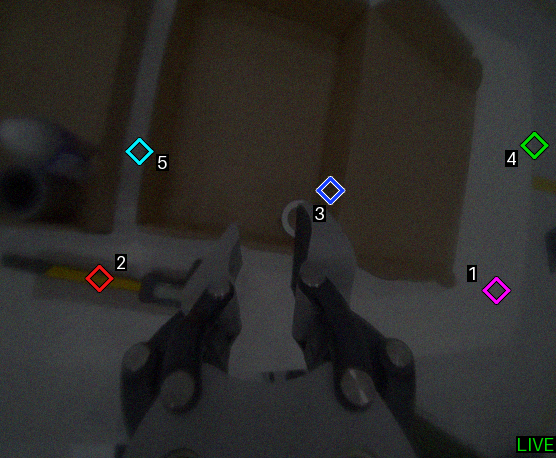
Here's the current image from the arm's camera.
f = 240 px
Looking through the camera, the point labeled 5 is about 11 inches away.
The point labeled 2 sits 10 inches from the camera.
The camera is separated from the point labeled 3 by 12 inches.
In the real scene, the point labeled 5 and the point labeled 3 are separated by 9 inches, point to point.
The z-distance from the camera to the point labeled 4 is 18 inches.
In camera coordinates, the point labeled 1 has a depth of 17 inches.
